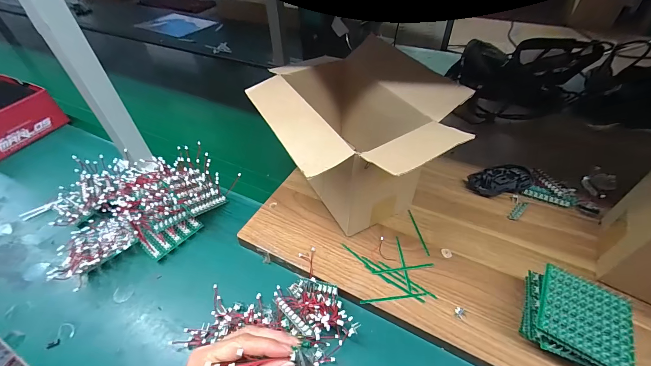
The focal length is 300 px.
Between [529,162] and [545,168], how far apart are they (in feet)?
0.108

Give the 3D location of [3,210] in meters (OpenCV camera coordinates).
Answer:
(-0.616, 0.053, 0.566)

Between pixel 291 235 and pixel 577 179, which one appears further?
pixel 577 179

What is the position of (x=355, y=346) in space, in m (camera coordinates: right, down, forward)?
(0.038, 0.204, 0.370)

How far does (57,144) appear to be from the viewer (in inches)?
27.94

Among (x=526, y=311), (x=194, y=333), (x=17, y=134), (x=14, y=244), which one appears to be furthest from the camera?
(x=17, y=134)

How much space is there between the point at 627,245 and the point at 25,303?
81.7 cm

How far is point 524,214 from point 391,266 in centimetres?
23.8

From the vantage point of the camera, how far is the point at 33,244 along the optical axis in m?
0.496

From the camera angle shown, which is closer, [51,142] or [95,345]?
[95,345]

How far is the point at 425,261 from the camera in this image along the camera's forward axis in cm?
41.9

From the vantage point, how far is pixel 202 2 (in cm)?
192.7

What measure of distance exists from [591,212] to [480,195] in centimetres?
16.7

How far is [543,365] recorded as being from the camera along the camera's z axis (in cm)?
32.8

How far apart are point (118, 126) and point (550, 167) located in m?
0.831

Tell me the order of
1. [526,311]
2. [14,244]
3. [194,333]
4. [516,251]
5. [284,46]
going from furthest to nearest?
[284,46], [14,244], [516,251], [194,333], [526,311]

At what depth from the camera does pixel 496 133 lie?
2.150 feet

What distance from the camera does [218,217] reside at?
20.54 inches

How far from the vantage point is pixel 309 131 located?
375 mm

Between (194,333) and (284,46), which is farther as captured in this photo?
(284,46)

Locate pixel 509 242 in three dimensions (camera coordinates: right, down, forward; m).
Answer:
(0.274, 0.088, 0.440)

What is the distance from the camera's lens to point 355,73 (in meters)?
0.524

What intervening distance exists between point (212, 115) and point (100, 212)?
1730 mm
